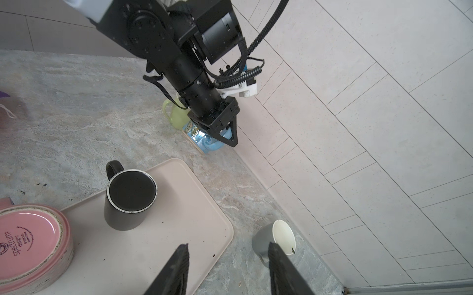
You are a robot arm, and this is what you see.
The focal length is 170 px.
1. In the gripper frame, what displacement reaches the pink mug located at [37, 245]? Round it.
9 in to the left, 3 in down and 3 in forward
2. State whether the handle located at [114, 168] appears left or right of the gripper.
left
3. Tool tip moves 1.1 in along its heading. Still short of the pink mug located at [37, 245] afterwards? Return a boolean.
true
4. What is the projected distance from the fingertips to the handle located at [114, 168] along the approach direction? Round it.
8 in
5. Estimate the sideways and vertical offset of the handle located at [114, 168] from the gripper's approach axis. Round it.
8 in to the left and 3 in down
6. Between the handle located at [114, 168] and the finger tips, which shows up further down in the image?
the finger tips
